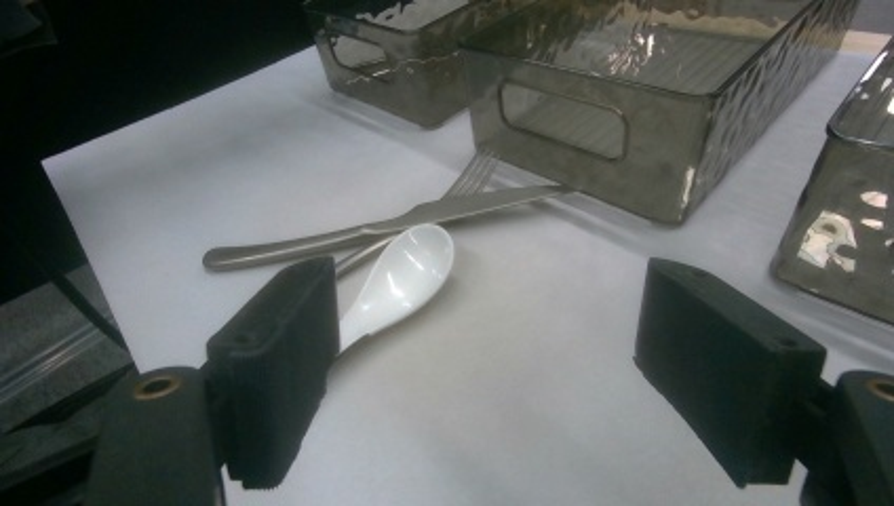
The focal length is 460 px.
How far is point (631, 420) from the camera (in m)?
0.178
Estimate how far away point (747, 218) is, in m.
0.244
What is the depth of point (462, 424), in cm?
18.7
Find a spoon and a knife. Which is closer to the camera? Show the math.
Spoon: at (401, 279), depth ≈ 23.9 cm
Knife: at (380, 228), depth ≈ 27.3 cm
Comparison: 23.9 < 27.3
Answer: spoon
